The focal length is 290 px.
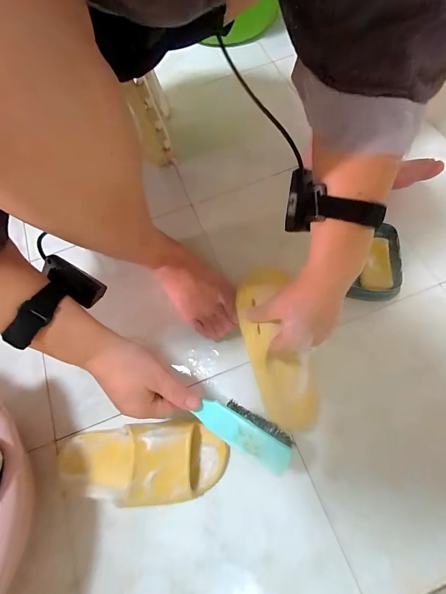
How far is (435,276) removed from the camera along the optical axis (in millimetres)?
512

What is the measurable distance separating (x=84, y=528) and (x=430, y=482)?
48.2 centimetres

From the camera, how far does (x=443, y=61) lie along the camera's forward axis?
215 millimetres

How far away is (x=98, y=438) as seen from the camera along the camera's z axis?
0.404 m

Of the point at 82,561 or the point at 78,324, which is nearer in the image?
the point at 78,324

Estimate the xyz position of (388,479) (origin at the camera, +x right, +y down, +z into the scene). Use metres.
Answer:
(0.229, 0.252, 0.397)

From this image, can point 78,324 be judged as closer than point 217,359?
Yes

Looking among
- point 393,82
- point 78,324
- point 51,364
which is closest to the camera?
point 393,82

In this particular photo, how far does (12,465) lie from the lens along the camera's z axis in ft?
0.993

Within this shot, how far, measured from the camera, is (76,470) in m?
0.391

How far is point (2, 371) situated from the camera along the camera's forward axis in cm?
45.3

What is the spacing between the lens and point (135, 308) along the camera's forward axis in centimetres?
50.3

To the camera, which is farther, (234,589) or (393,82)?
(234,589)

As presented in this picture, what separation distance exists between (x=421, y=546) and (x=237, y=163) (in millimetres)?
688

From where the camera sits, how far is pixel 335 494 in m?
0.385

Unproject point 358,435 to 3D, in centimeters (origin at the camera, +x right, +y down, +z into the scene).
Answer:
(20.1, 20.5, 42.8)

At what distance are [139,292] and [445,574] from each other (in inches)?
21.92

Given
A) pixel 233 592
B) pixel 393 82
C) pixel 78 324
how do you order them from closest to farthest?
pixel 393 82 < pixel 78 324 < pixel 233 592

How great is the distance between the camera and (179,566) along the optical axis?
0.355 meters

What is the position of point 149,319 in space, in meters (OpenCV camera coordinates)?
(-0.126, 0.039, 0.494)

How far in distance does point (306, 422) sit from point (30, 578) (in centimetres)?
37.4

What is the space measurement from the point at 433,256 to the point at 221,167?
1.489ft

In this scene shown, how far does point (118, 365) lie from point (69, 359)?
5.2 centimetres
